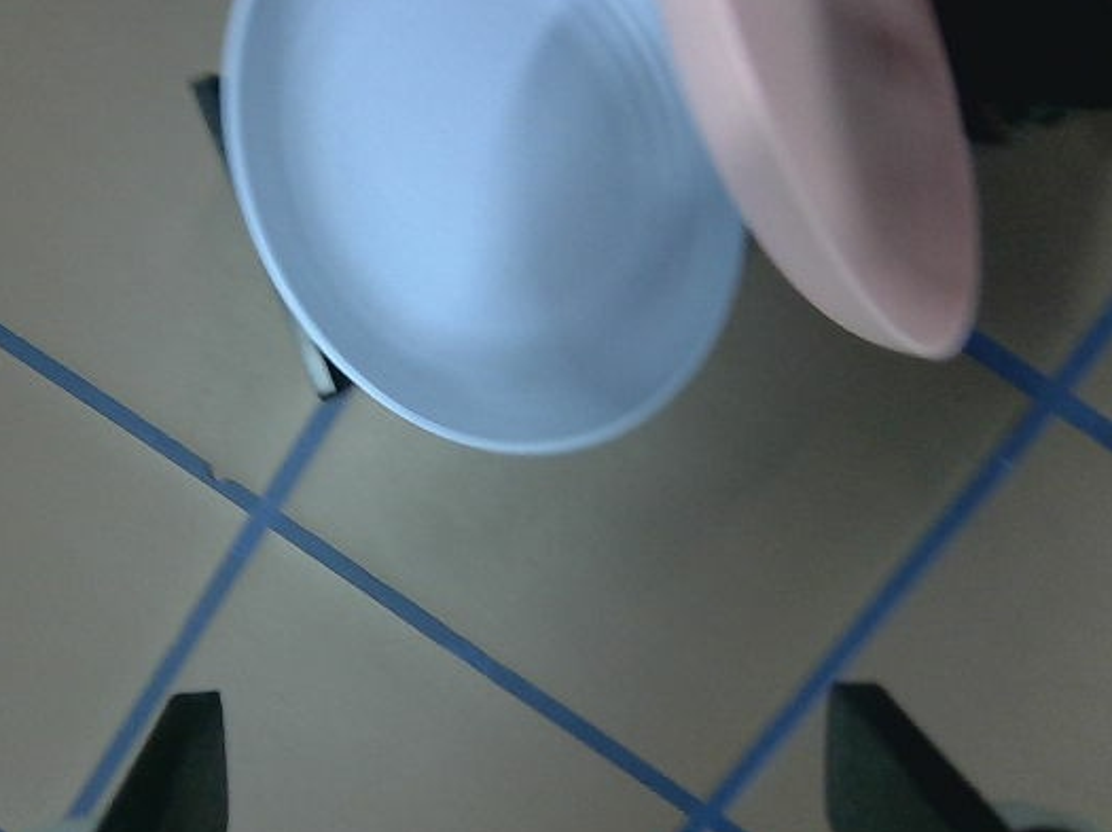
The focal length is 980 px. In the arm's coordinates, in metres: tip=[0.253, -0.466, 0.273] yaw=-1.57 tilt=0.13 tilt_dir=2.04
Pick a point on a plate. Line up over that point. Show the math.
Plate: at (494, 225)
Where the gripper would land: (546, 415)
Error right in the image: about -0.021 m
Error up in the image: about 0.069 m
Image right, in the arm's axes = (cos(yaw), sin(yaw)) = (cos(-1.57), sin(-1.57)) = (0.001, -1.000)
Image up, in the arm's axes = (-sin(yaw), cos(yaw)) = (1.000, 0.001)
Move = error right * image right + error up * image up = -0.021 * (0.001, -1.000) + 0.069 * (1.000, 0.001) = (0.069, 0.021) m
Goal = tip + move = (0.253, -0.466) + (0.069, 0.021) = (0.322, -0.445) m
Length of the move = sqrt(0.069^2 + 0.021^2) = 0.072 m
Lined up before moving (within 0.02 m)? 0.072 >= 0.02, so no
